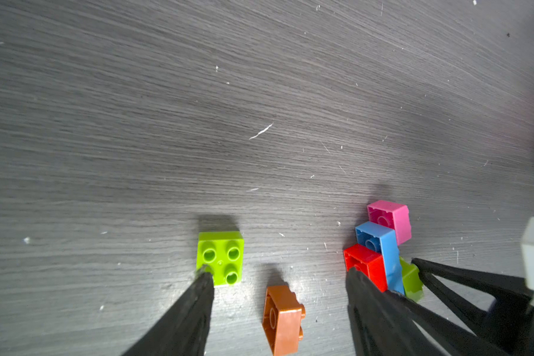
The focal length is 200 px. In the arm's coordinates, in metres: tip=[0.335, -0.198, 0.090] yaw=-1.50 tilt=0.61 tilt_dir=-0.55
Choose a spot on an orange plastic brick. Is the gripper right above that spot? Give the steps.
Orange plastic brick: at (283, 314)
Spot straight below the gripper: (242, 240)
Offset right in the picture: about 0.022 m
Offset up in the picture: about -0.043 m
Picture right, in the arm's axes = (cos(yaw), sin(yaw)) = (cos(-1.50), sin(-1.50)) = (0.071, -0.997)
Picture up, in the arm's axes = (-sin(yaw), cos(yaw)) = (0.997, 0.071)
Move = offset right * picture right + offset up * picture up = 0.022 * (0.071, -0.997) + (-0.043) * (0.997, 0.071) = (-0.041, -0.025) m
Goal = tip + move = (0.335, -0.198) + (-0.041, -0.025) = (0.294, -0.223) m
Distance to move = sqrt((-0.041)^2 + (-0.025)^2) = 0.048 m
Lined up (within 0.02 m)? 0.048 >= 0.02, so no
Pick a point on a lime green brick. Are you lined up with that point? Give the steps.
Lime green brick: at (220, 246)
Spot straight below the gripper: (242, 240)
Offset right in the picture: about -0.021 m
Offset up in the picture: about 0.004 m
Picture right, in the arm's axes = (cos(yaw), sin(yaw)) = (cos(-1.50), sin(-1.50)) = (0.071, -0.997)
Picture up, in the arm's axes = (-sin(yaw), cos(yaw)) = (0.997, 0.071)
Move = offset right * picture right + offset up * picture up = -0.021 * (0.071, -0.997) + 0.004 * (0.997, 0.071) = (0.002, 0.021) m
Goal = tip + move = (0.335, -0.198) + (0.002, 0.021) = (0.337, -0.177) m
Distance to move = sqrt(0.002^2 + 0.021^2) = 0.021 m
Lined up (within 0.02 m)? 0.021 >= 0.02, so no
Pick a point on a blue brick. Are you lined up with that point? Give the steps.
Blue brick: at (376, 236)
Spot straight below the gripper: (242, 240)
Offset right in the picture: about 0.111 m
Offset up in the picture: about -0.001 m
Picture right, in the arm's axes = (cos(yaw), sin(yaw)) = (cos(-1.50), sin(-1.50)) = (0.071, -0.997)
Picture up, in the arm's axes = (-sin(yaw), cos(yaw)) = (0.997, 0.071)
Move = offset right * picture right + offset up * picture up = 0.111 * (0.071, -0.997) + (-0.001) * (0.997, 0.071) = (0.007, -0.111) m
Goal = tip + move = (0.335, -0.198) + (0.007, -0.111) = (0.342, -0.309) m
Distance to move = sqrt(0.007^2 + (-0.111)^2) = 0.111 m
Lined up (within 0.02 m)? 0.111 >= 0.02, so no
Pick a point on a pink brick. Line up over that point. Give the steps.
Pink brick: at (388, 214)
Spot straight below the gripper: (242, 240)
Offset right in the picture: about 0.130 m
Offset up in the picture: about 0.016 m
Picture right, in the arm's axes = (cos(yaw), sin(yaw)) = (cos(-1.50), sin(-1.50)) = (0.071, -0.997)
Picture up, in the arm's axes = (-sin(yaw), cos(yaw)) = (0.997, 0.071)
Move = offset right * picture right + offset up * picture up = 0.130 * (0.071, -0.997) + 0.016 * (0.997, 0.071) = (0.025, -0.128) m
Goal = tip + move = (0.335, -0.198) + (0.025, -0.128) = (0.360, -0.326) m
Distance to move = sqrt(0.025^2 + (-0.128)^2) = 0.130 m
Lined up to begin with (within 0.02 m)? 0.130 >= 0.02, so no
